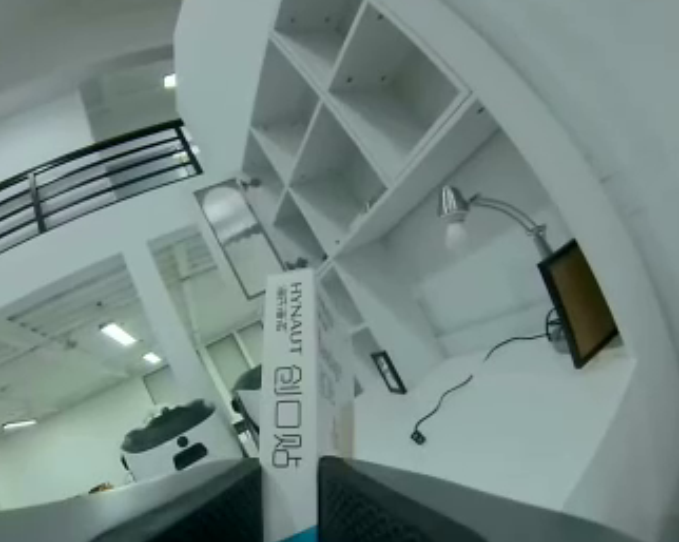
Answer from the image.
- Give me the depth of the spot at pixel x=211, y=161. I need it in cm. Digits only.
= 251.5
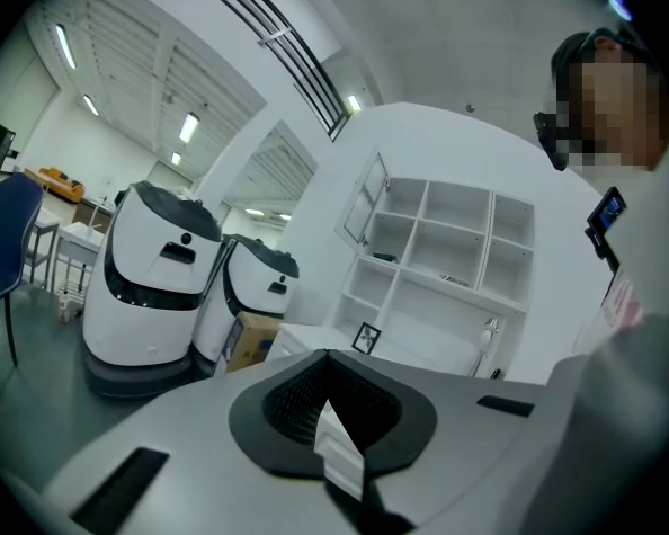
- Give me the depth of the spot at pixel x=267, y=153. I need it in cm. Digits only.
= 231.8
